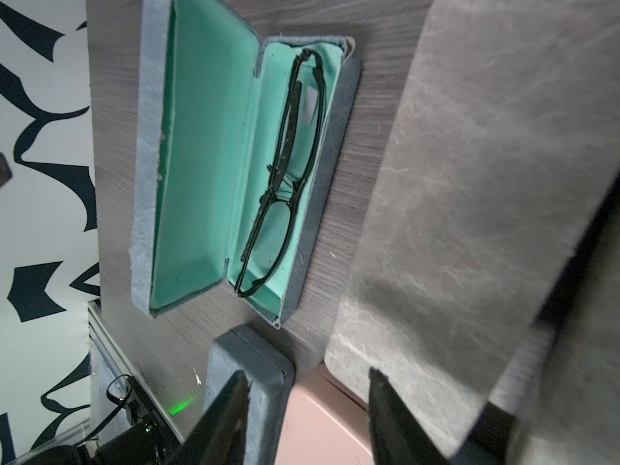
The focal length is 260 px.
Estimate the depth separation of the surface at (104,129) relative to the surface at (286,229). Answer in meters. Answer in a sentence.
The surface at (104,129) is farther by 0.224 meters.
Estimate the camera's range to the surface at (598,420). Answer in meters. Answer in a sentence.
I'd say 0.073 meters.
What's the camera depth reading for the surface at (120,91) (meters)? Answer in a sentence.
It's about 0.356 meters away.
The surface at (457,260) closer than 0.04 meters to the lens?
no
